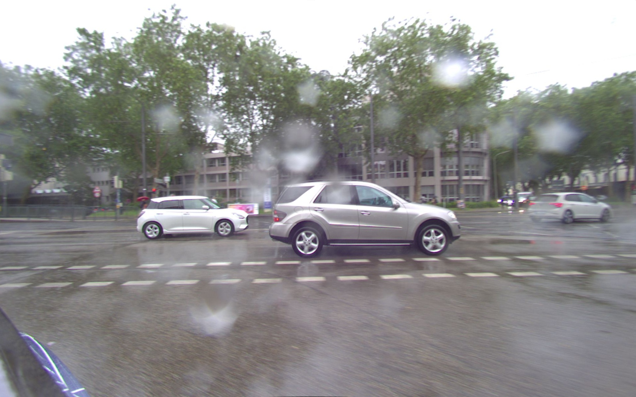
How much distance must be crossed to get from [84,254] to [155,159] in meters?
33.3

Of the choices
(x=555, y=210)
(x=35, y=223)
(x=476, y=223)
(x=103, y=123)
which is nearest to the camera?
(x=555, y=210)

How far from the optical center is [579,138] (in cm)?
5125

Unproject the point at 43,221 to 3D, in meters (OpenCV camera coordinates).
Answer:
(-19.26, 1.65, 23.62)

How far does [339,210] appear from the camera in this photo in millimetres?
7541

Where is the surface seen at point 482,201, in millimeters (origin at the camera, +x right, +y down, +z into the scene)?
(25941, 596, 50539)

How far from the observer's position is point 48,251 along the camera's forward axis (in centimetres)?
968

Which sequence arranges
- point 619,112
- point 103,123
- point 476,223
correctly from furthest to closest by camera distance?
point 619,112
point 103,123
point 476,223

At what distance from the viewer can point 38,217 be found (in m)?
24.8

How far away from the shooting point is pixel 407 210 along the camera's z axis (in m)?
7.56

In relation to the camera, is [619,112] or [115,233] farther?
[619,112]

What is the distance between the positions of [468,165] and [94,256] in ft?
164

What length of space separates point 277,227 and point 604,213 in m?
16.7

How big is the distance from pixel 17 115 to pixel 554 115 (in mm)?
84680

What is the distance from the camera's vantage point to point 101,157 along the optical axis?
5796cm

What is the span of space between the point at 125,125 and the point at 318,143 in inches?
877

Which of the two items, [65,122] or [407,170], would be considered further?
[65,122]

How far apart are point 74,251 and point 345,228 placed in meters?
7.75

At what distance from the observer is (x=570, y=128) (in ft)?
164

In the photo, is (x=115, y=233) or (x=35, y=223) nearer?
(x=115, y=233)

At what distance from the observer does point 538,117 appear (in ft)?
189

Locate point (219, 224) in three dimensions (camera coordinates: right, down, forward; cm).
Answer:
(-331, 93, 1174)

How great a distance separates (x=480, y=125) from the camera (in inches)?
1204
